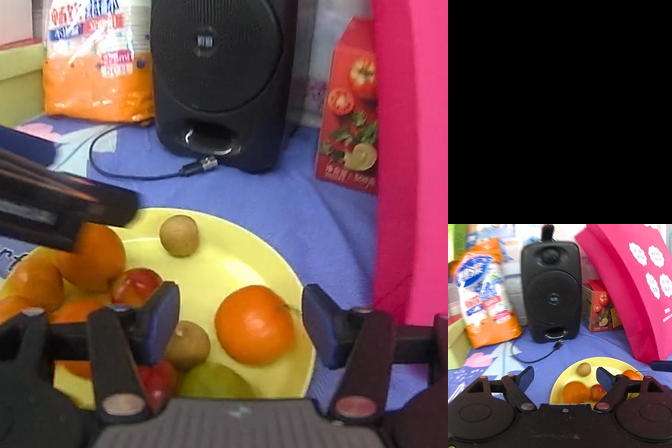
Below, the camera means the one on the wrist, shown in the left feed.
- the small brown fruit at (179, 235) range from camera: 243 mm
- grip width for the orange at (254, 324): 38 mm
- width across the small brown fruit at (179, 235): 26 mm
